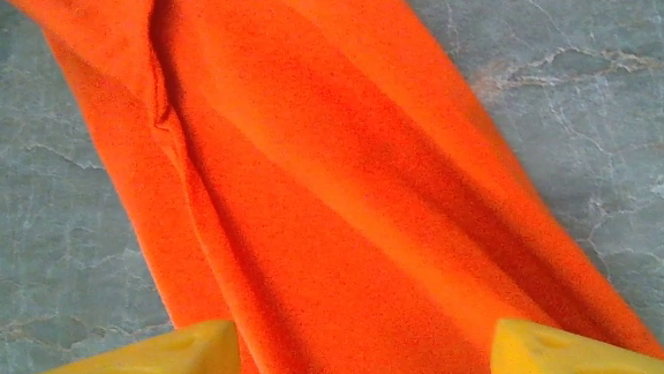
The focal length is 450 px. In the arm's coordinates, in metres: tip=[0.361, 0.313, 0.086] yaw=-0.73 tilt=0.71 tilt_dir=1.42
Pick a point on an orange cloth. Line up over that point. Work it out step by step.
Orange cloth: pixel (324, 194)
Spot straight below the gripper: (440, 300)
Offset right in the image ≈ -0.042 m
Offset up in the image ≈ 0.035 m
Image right, in the arm's axes = (cos(yaw), sin(yaw)) = (cos(-0.73), sin(-0.73)) = (0.745, -0.667)
Image up, in the arm's axes = (-sin(yaw), cos(yaw)) = (0.667, 0.745)
Move = offset right * image right + offset up * image up = -0.042 * (0.745, -0.667) + 0.035 * (0.667, 0.745) = (-0.008, 0.054) m
Goal = tip + move = (0.361, 0.313) + (-0.008, 0.054) = (0.353, 0.367) m
Distance to move = sqrt((-0.008)^2 + 0.054^2) = 0.055 m
Lined up already (within 0.02 m)? 0.055 >= 0.02, so no
